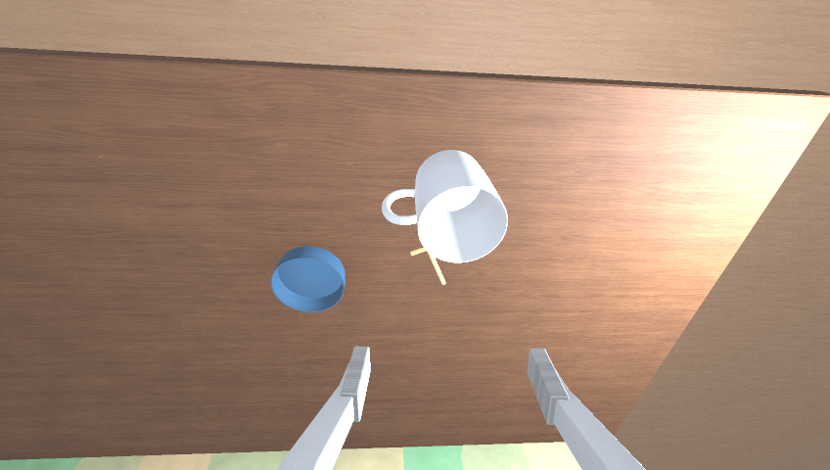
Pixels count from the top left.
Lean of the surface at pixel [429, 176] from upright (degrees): 2 deg
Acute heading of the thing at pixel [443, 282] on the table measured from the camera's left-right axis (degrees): 69 deg
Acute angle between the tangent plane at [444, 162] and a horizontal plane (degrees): 87 deg
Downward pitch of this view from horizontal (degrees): 56 deg
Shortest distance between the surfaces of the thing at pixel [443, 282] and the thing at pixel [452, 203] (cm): 5.7cm
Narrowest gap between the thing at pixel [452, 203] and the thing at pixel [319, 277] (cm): 12.9cm
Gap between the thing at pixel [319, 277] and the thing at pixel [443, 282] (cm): 10.0cm
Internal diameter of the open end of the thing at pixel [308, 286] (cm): 9.8cm
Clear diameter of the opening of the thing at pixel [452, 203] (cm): 9.3cm
